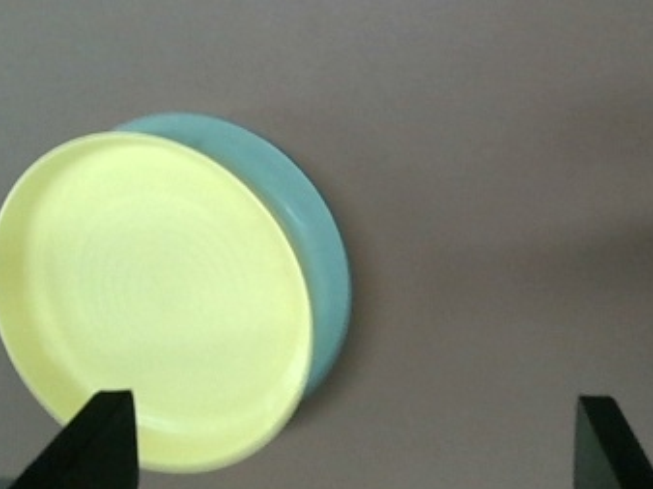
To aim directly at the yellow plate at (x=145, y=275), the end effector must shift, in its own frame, down.
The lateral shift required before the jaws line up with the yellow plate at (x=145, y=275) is 132 millimeters to the left.
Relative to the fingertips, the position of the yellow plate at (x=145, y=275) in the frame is higher.
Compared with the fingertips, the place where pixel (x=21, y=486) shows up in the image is lower.
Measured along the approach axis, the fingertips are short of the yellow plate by 237 millimeters.
